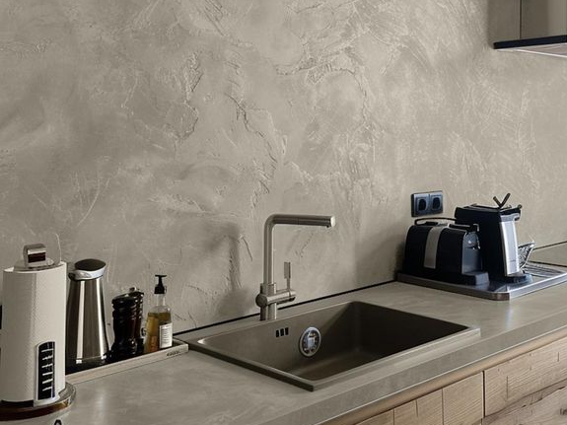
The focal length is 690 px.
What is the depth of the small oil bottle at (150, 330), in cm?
160.4
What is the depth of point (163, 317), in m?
1.609
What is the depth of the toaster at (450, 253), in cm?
223.0
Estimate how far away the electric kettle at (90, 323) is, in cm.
146.9
